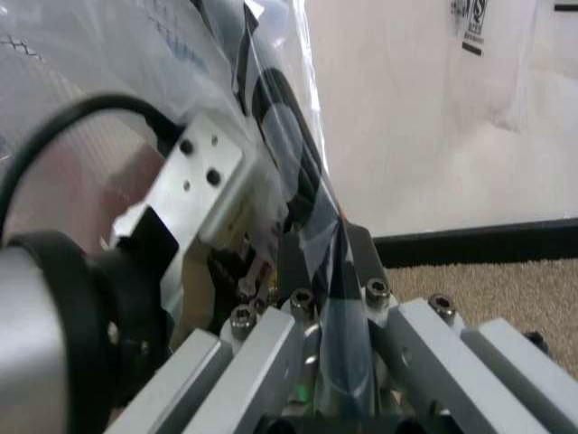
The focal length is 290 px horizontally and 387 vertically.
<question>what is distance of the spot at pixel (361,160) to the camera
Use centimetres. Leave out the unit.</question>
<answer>45.6</answer>
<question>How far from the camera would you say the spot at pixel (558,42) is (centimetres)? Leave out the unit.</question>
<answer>28.6</answer>
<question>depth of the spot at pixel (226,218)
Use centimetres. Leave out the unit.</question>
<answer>13.5</answer>
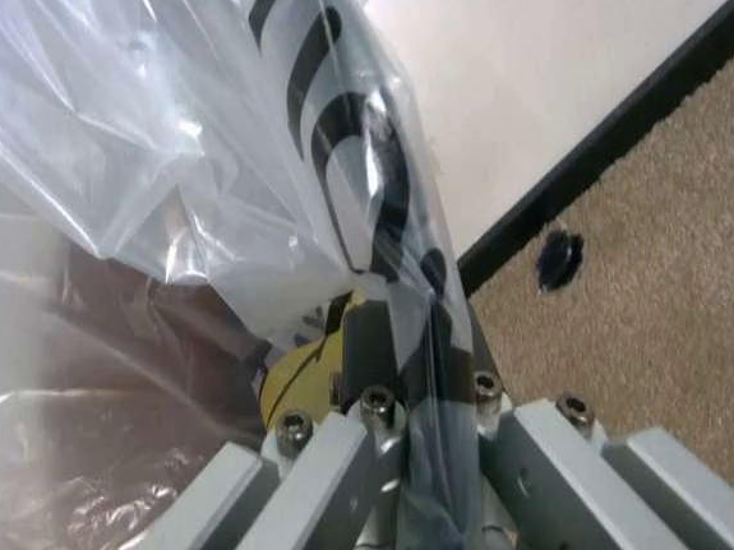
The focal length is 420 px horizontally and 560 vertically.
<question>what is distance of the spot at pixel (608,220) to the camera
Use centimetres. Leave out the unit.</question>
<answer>44.0</answer>
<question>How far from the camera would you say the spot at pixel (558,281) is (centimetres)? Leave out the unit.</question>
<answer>45.4</answer>
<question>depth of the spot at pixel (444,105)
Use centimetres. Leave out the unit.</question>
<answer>38.7</answer>
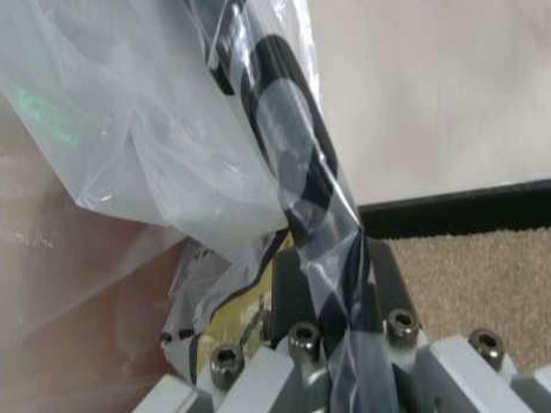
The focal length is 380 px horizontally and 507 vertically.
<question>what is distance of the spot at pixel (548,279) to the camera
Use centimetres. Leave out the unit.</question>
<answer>39.6</answer>
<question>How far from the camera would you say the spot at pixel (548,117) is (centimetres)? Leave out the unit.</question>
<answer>38.4</answer>
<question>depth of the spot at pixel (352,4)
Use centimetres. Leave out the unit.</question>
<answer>43.7</answer>
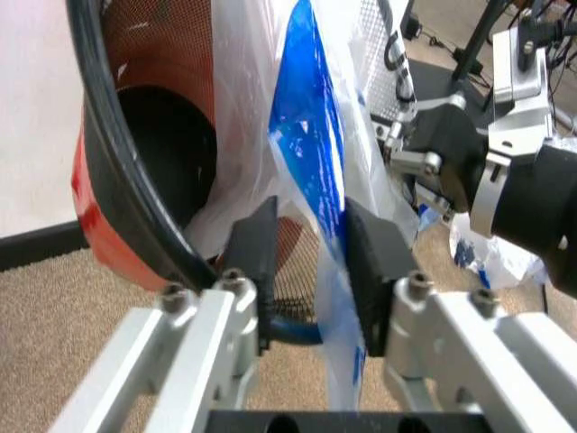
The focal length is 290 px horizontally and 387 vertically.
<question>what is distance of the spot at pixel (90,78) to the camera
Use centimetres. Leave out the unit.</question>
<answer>9.1</answer>
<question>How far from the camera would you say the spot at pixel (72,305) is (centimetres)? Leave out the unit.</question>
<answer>45.7</answer>
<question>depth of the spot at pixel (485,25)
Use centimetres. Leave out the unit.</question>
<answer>120.4</answer>
